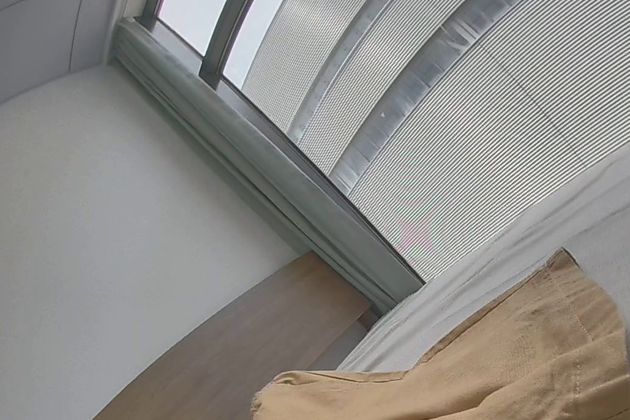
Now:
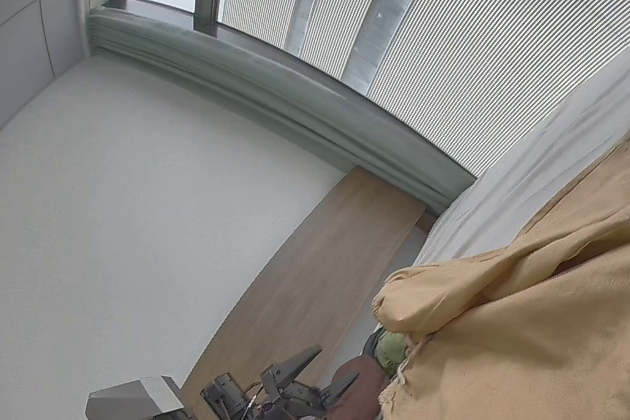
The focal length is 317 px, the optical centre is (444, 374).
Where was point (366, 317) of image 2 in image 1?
hidden
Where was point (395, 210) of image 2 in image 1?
[339, 302]
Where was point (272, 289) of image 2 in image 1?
[191, 359]
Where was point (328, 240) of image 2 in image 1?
[262, 321]
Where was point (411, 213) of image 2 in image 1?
[355, 309]
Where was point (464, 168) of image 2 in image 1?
[417, 274]
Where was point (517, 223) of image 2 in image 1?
[425, 345]
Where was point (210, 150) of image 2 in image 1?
[176, 199]
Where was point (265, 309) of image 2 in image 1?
[178, 378]
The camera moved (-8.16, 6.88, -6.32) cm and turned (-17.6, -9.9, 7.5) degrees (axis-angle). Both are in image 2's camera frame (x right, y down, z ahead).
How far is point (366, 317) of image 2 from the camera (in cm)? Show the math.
Match in image 1: hidden, so can't triangulate
Estimated depth ≈ 117.9 cm
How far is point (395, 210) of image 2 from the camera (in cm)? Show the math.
Match in image 1: (339, 302)
Lens distortion: too large to triangulate
Estimated depth ≈ 132.6 cm
